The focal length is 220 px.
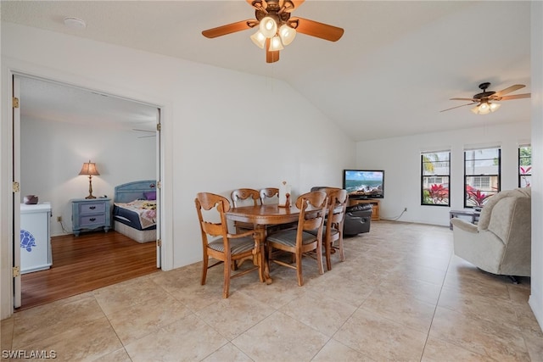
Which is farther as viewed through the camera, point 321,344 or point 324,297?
point 324,297

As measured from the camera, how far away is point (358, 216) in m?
4.25

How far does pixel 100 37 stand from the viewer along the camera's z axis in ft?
7.39

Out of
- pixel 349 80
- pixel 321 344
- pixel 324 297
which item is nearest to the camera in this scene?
pixel 321 344

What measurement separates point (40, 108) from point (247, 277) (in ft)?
14.8

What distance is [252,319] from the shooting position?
179 cm

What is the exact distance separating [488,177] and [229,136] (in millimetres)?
5715

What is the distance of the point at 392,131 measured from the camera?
19.2 ft

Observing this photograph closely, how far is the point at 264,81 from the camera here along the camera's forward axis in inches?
157

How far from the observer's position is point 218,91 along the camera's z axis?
3295 mm

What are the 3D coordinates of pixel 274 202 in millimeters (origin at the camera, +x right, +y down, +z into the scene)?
(55, 390, 4125)

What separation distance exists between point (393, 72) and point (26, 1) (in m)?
4.31

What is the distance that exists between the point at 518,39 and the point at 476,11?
82 cm

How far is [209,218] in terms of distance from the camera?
3.21 m

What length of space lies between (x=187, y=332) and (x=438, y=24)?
3.96 meters

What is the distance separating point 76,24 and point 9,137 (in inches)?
44.7

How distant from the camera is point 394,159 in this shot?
622 centimetres

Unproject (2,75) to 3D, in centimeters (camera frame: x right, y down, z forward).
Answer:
(-216, -85, 181)

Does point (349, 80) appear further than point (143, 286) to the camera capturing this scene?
Yes

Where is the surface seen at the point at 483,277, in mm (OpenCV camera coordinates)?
(2396, 1095, 2541)

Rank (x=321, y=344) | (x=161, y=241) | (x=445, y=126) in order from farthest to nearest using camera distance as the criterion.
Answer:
(x=445, y=126) > (x=161, y=241) > (x=321, y=344)

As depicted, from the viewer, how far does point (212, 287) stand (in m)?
2.32

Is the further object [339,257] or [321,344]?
[339,257]
